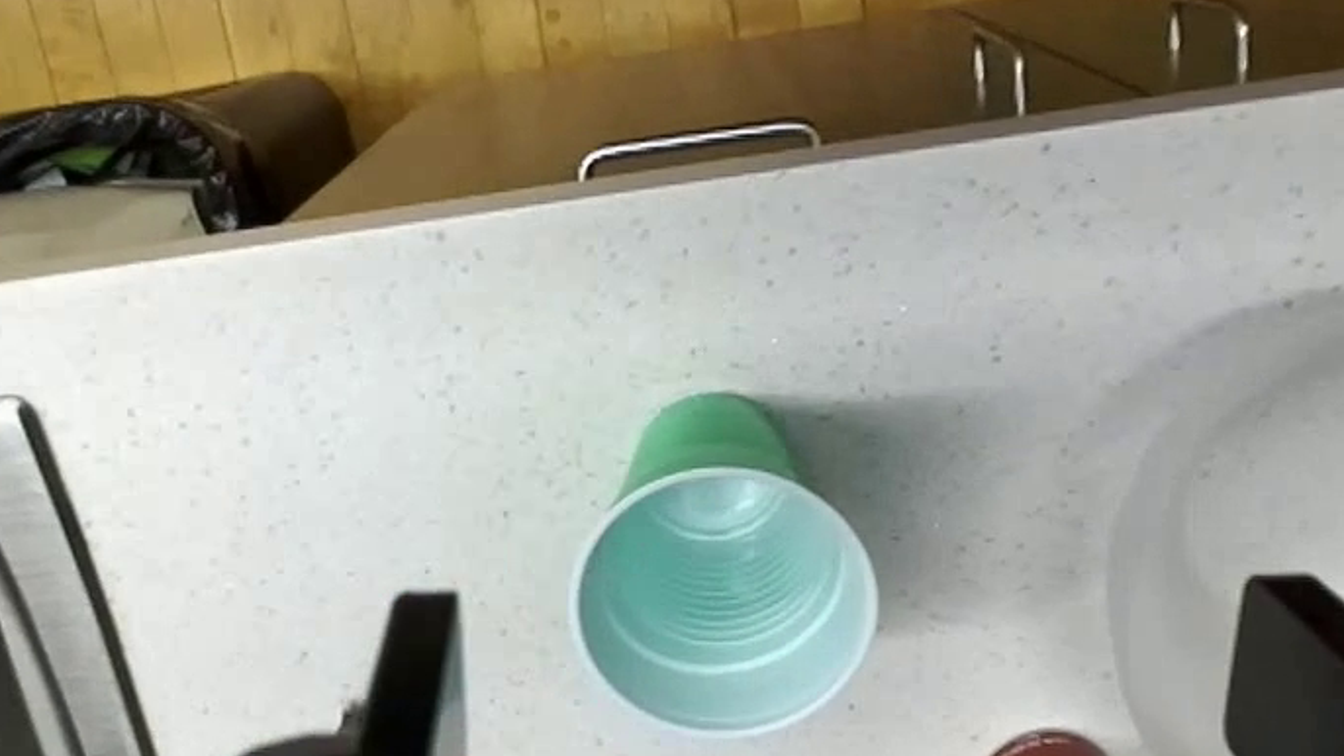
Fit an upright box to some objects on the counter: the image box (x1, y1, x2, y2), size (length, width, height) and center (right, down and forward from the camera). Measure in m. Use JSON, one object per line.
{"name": "green plastic cup", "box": [570, 394, 878, 736], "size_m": [0.096, 0.089, 0.116], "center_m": [0.013, 0.053, 0.485]}

